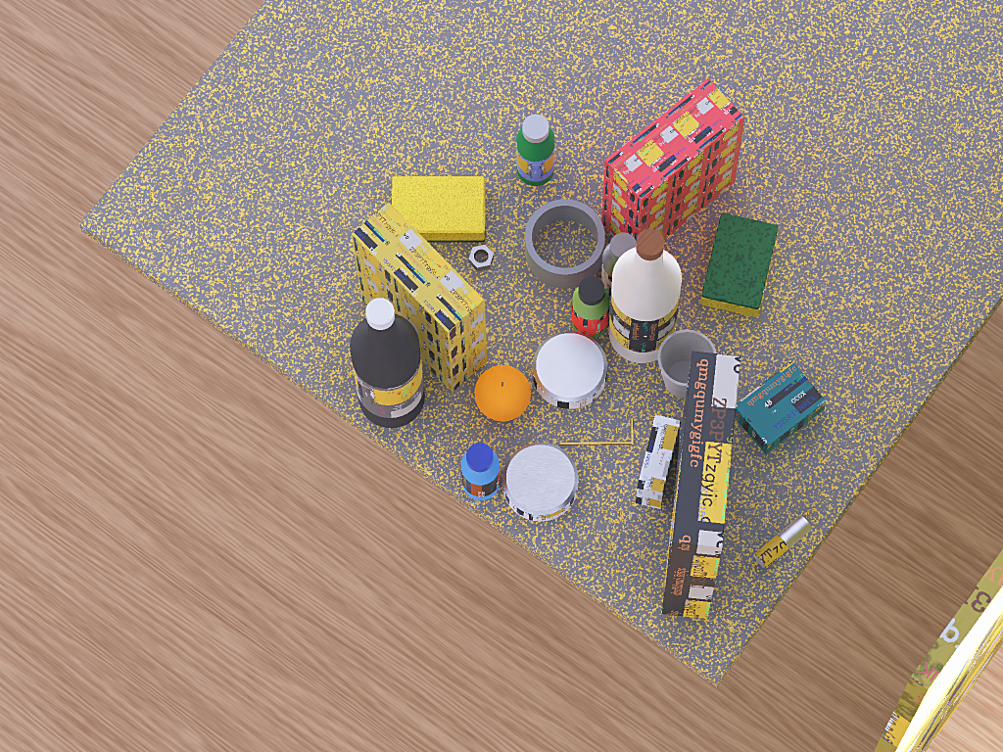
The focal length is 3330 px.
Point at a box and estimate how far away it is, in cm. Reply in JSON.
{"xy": [657, 461], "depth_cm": 370.0}
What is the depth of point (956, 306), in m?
3.827
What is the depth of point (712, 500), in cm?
343.4
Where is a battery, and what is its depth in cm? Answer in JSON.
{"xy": [783, 541], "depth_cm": 372.2}
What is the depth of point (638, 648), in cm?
448.4
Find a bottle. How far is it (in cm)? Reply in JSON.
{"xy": [644, 299], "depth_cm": 361.9}
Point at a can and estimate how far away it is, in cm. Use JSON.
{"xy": [540, 482], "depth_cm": 373.2}
